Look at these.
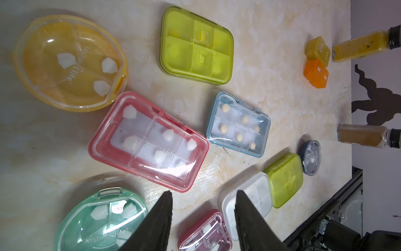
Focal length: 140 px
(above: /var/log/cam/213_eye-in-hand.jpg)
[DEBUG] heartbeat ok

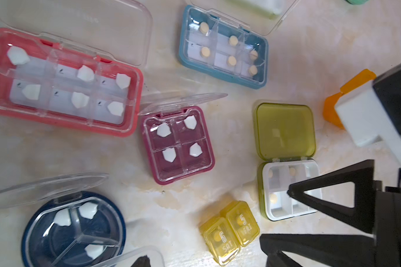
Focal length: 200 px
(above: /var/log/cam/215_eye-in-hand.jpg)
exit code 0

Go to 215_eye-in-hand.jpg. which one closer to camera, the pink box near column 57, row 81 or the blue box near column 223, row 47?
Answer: The pink box.
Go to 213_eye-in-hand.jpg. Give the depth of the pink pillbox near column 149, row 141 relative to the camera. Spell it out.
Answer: Six inches.
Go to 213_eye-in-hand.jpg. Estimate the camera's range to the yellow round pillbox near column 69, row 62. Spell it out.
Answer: Five inches.
